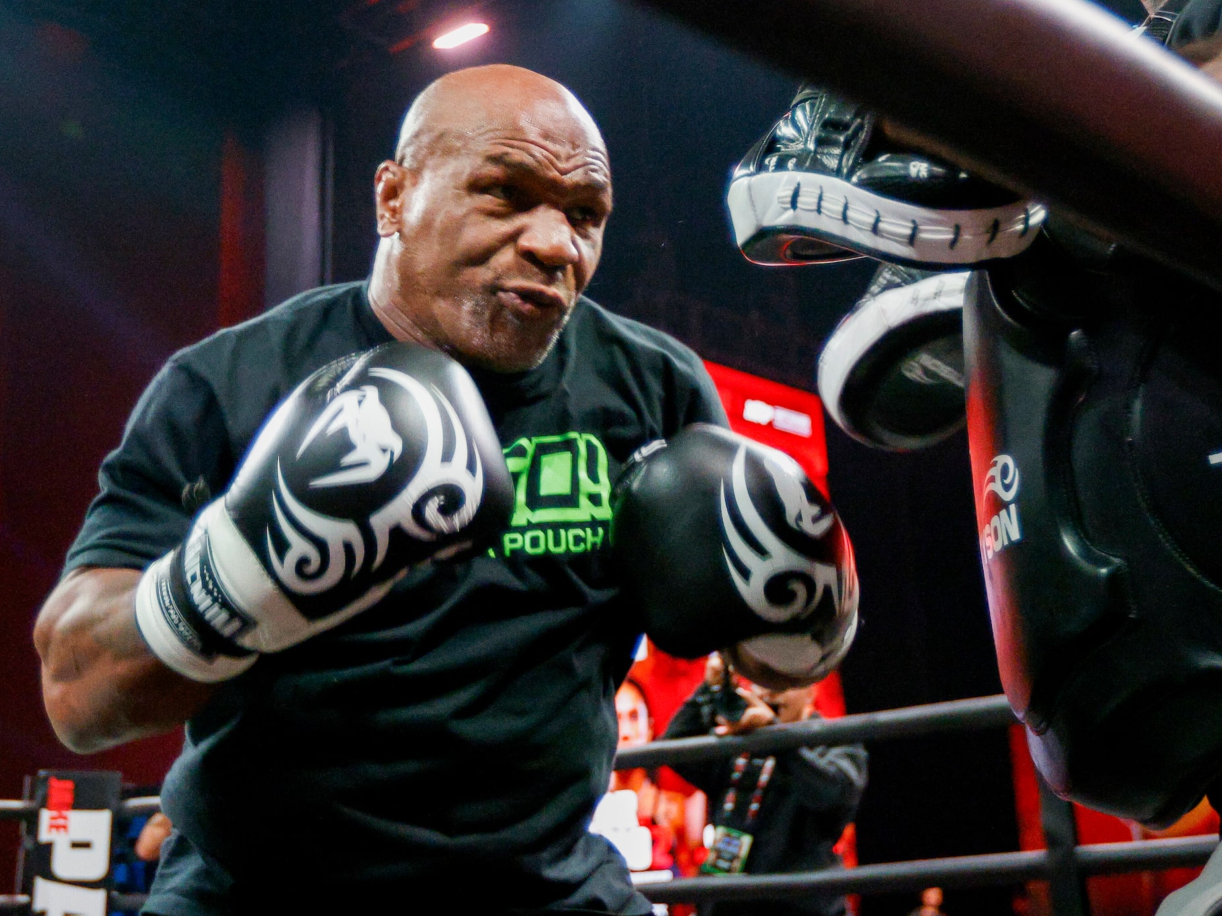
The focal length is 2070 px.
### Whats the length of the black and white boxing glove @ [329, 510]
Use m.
0.300

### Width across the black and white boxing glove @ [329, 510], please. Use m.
0.148

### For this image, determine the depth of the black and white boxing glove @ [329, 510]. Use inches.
57.8

